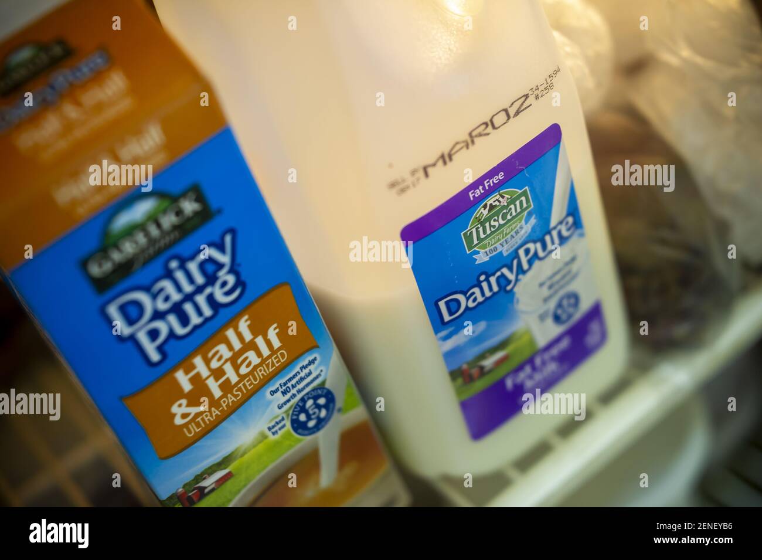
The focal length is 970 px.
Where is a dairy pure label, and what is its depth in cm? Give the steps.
Pixel: (509, 282)
Endpoints: (497, 426), (527, 142)
Span in the image = √((527 − 497)² + (426 − 142)²) = 286 px
Real span ≈ 10.3 cm
Depth = focal length × real span ÷ span in the image = 970 × 10.3 ÷ 286 = 34.9 cm
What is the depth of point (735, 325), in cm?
42.6
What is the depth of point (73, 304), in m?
0.274
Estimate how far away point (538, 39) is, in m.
0.323
